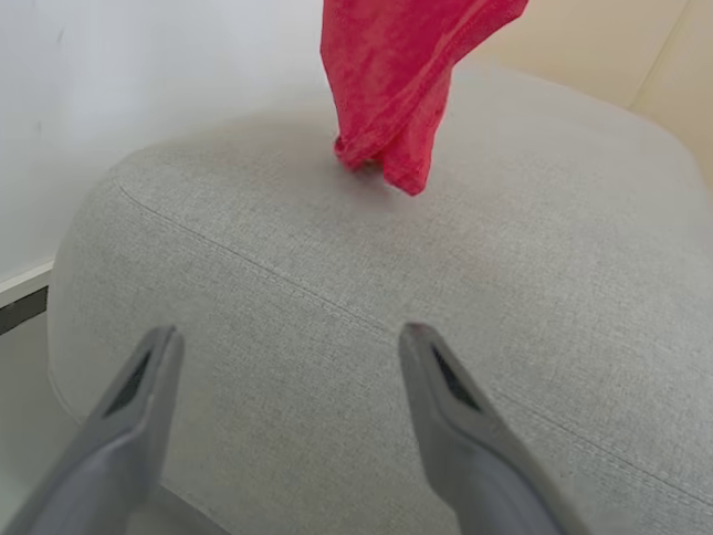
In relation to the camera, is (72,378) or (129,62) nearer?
(72,378)

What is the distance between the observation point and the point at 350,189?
0.42m

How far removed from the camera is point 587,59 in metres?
1.51

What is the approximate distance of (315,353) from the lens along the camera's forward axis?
1.094 ft

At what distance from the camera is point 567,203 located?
0.49 metres

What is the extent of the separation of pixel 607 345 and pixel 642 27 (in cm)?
137.1

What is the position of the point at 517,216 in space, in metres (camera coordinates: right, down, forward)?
(0.124, -0.039, 0.443)

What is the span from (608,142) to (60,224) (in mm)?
687

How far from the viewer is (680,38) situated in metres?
1.41

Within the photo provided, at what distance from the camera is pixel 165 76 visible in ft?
2.37

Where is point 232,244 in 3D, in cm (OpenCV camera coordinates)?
(-8.3, -1.5, 35.9)

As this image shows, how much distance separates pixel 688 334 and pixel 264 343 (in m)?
0.28

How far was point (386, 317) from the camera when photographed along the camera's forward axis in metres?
0.34

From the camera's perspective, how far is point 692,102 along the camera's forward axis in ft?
4.75

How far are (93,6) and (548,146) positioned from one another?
513mm

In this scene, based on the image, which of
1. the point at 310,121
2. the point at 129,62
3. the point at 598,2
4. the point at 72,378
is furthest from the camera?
the point at 598,2

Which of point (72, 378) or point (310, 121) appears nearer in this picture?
point (72, 378)
